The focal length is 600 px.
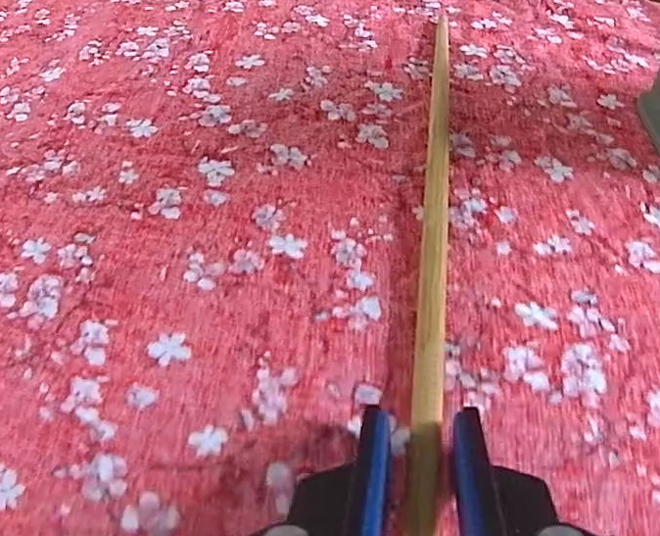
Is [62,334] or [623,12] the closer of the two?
[62,334]

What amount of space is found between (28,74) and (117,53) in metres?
0.044

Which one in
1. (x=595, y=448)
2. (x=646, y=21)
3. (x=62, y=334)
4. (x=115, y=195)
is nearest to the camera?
(x=595, y=448)

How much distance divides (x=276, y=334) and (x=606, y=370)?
0.084 meters

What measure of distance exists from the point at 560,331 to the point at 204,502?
0.319ft

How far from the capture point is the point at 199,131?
20.3 centimetres

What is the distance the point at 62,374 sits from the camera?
0.143 m

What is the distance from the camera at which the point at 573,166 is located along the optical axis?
0.622 feet

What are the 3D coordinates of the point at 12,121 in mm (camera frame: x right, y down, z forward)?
(-131, -59, 216)

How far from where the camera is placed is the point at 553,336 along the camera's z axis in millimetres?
146

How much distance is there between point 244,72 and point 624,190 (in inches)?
5.85

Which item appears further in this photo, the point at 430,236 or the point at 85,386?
the point at 430,236

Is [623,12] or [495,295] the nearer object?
[495,295]

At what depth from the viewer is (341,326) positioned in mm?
150

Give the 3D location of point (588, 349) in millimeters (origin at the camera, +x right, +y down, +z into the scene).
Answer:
(65, 21, 142)

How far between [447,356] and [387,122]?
0.310 feet

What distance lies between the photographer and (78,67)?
0.781 ft

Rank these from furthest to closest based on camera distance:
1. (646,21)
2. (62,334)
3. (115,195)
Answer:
(646,21), (115,195), (62,334)

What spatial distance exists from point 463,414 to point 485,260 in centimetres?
6.1

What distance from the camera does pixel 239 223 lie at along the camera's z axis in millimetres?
175

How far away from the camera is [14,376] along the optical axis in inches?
5.61

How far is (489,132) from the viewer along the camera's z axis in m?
0.200

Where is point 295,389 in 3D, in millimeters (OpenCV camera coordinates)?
(-8, 28, 139)
